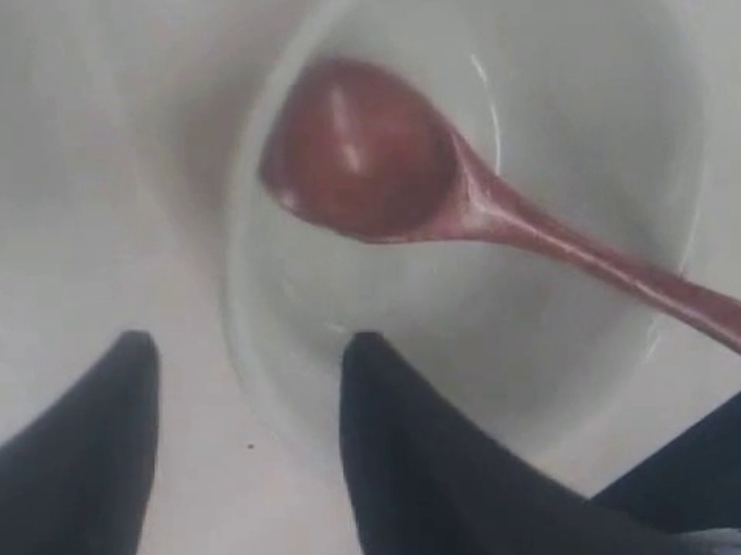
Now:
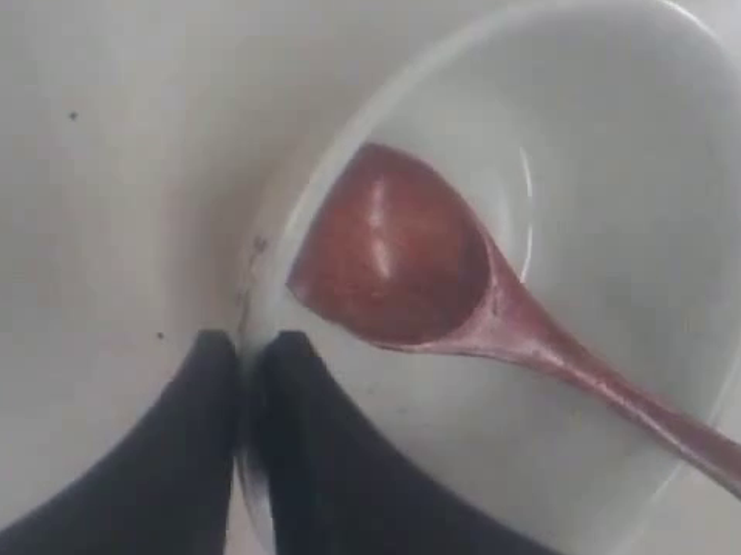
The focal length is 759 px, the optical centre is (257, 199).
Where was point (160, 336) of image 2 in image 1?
out of view
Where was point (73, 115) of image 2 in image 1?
out of view
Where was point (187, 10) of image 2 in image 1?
out of view
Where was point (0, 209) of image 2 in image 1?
out of view
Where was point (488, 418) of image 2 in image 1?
out of view
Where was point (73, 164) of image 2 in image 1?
out of view
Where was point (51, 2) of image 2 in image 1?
out of view
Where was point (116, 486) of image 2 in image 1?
on the gripper
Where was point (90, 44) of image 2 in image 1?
out of view
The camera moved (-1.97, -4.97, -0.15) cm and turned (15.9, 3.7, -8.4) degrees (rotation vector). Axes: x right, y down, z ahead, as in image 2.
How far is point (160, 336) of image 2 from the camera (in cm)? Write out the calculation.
In image 1: out of view, so can't triangulate
Depth ~ 16.4 cm
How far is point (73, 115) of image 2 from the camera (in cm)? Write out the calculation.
In image 1: out of view, so can't triangulate
Depth ~ 15.3 cm
